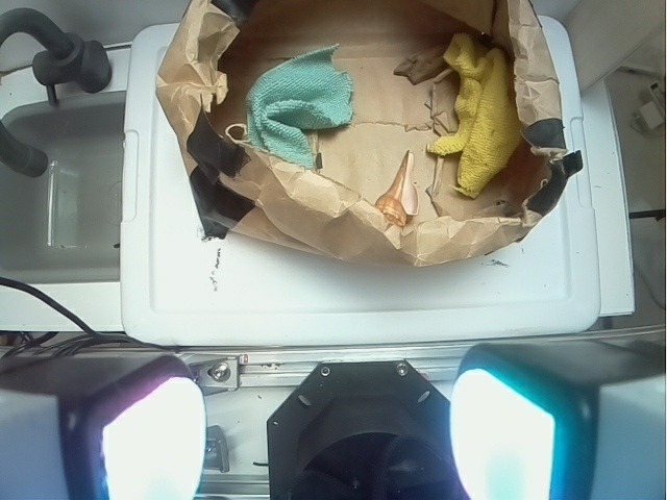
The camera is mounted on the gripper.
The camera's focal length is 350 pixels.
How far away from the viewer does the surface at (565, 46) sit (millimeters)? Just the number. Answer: 294
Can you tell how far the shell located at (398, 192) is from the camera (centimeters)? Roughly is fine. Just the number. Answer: 28
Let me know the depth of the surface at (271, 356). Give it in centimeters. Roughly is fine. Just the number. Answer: 29
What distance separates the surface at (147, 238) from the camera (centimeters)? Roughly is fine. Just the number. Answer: 29
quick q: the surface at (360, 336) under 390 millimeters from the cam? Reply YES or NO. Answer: YES
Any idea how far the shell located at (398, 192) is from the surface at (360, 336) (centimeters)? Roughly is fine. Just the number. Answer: 12
